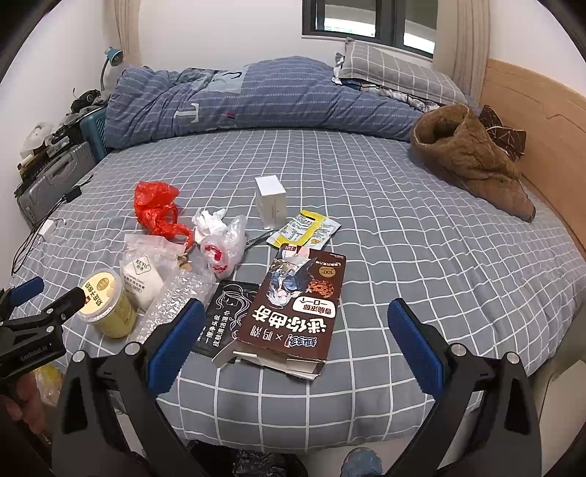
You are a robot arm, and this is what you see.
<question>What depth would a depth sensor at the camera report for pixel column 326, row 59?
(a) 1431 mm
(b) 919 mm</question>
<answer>b</answer>
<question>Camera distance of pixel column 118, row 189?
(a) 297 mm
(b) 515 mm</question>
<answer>b</answer>
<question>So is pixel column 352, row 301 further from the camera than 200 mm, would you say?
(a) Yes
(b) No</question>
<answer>a</answer>
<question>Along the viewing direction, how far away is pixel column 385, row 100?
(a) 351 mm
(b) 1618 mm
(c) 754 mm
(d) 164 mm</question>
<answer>c</answer>
